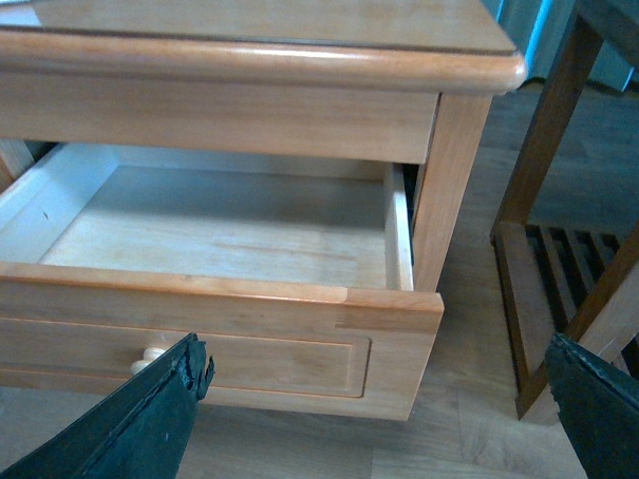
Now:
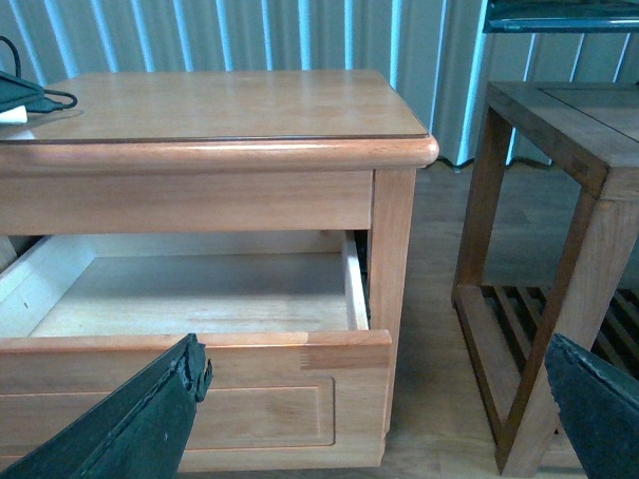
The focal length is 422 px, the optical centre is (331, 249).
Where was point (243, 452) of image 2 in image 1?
[266, 394]
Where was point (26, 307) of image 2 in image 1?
[47, 217]
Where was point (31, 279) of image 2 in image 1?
[49, 187]
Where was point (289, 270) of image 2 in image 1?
[325, 197]
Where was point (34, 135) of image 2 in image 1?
[38, 18]
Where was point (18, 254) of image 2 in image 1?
[35, 159]
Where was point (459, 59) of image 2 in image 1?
out of view
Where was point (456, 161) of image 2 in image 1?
hidden
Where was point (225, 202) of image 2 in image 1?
[259, 119]
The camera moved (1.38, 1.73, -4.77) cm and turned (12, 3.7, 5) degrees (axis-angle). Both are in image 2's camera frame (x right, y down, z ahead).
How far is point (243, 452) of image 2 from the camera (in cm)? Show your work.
Same point in image 1: (266, 394)
Lens distortion: small
Corrected for the turn = (266, 394) rotated by (-12, -3.7, -5) degrees = (248, 512)
Parallax in y = 512 - 452 = 60 px
Pixels from centre = 512 - 249 = 263 px
Depth = (focal length * move down - pixels from centre * move ahead) / parallax = (422 * 1.73 - 263 * (-4.77)) / 60 = (730.06 - (-1254.51)) / 60 = 1984.57 / 60 = 33.1 cm
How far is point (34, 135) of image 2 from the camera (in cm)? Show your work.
Same point in image 1: (38, 18)
Lens distortion: small
Corrected for the turn = (38, 18) rotated by (-12, -3.7, -5) degrees = (7, 140)
Parallax in x = 7 - 34 = -27 px
Pixels from centre = 7 - 331 = -324 px
Depth = (focal length * move right - pixels from centre * move ahead) / parallax = (422 * 1.38 - (-324) * (-4.77)) / (-27) = (582.36 - 1545.48) / (-27) = -963.12 / (-27) = 35.7 cm
